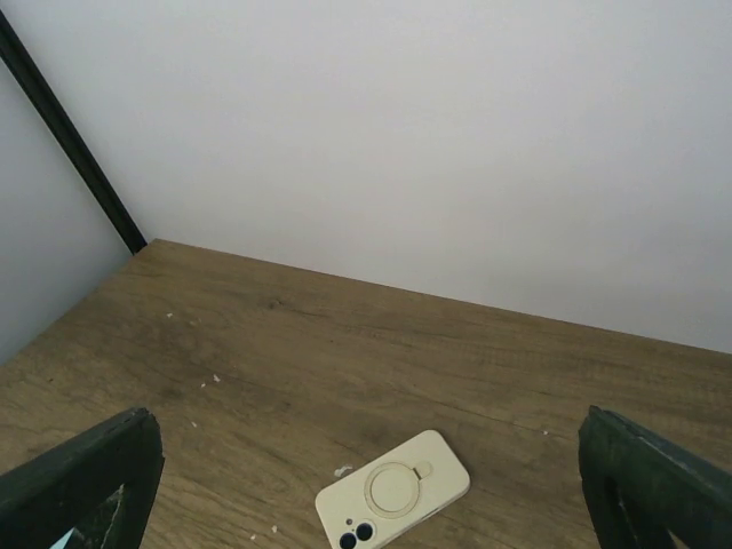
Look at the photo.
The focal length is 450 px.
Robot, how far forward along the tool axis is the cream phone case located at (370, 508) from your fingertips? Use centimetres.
23.0 cm.
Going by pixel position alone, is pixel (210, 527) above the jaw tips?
No.
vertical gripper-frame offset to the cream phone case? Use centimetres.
32.7 cm down.
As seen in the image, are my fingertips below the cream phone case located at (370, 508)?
No.
